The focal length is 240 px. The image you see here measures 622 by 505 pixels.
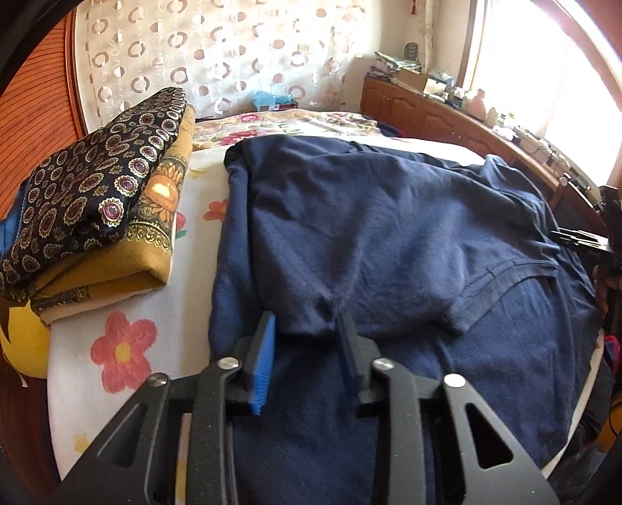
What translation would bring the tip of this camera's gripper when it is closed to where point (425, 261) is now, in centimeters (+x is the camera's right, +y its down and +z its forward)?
(7.6, -3.5, 0.8)

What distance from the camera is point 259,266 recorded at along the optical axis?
134 mm

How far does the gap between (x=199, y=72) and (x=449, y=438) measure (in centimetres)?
194.3

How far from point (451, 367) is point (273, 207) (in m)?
0.151

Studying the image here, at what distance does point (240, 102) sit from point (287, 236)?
184.2 cm

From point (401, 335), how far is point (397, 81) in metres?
1.945

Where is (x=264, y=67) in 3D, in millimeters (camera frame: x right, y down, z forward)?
(-295, -1433, 1322)

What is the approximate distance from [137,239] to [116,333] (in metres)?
0.060

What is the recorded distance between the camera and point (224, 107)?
4.794ft

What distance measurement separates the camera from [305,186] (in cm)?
17.1

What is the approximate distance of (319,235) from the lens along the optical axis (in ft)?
0.488

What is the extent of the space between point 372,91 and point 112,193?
84.14 inches

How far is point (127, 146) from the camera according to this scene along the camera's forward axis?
0.336 ft

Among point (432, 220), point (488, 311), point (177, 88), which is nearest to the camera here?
point (488, 311)

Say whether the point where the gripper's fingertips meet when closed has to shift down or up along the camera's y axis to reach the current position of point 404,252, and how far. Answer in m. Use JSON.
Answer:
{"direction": "up", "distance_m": 0.040}

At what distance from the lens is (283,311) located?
0.115m

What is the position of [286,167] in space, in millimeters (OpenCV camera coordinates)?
(-15, -76, 183)

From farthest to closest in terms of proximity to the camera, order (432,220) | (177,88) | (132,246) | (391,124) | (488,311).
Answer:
(391,124) → (177,88) → (432,220) → (488,311) → (132,246)

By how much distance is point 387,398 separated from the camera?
2.37 inches

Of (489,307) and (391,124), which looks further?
(391,124)

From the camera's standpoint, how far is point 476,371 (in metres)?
0.102

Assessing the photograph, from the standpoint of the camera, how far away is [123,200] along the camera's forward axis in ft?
0.278

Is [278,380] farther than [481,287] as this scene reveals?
No

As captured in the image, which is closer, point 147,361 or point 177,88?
point 147,361

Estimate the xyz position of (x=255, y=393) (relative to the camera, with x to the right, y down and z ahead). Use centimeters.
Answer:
(-1.6, 4.2, 6.7)

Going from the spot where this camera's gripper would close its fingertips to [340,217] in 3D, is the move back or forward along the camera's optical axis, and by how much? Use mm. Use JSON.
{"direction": "forward", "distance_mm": 27}

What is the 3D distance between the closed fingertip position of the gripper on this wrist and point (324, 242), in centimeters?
5.0
